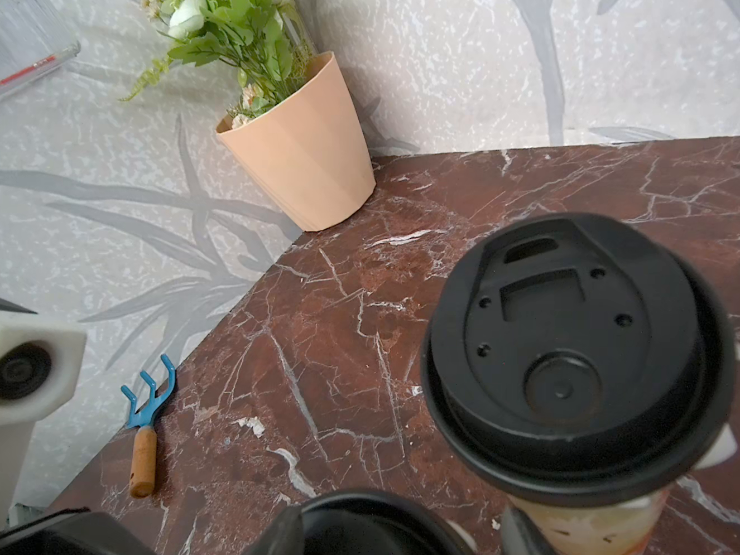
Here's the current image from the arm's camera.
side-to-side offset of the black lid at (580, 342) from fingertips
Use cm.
Right 4.8 cm
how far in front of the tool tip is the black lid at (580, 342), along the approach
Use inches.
1.0 in
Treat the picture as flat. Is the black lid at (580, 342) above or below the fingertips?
Above
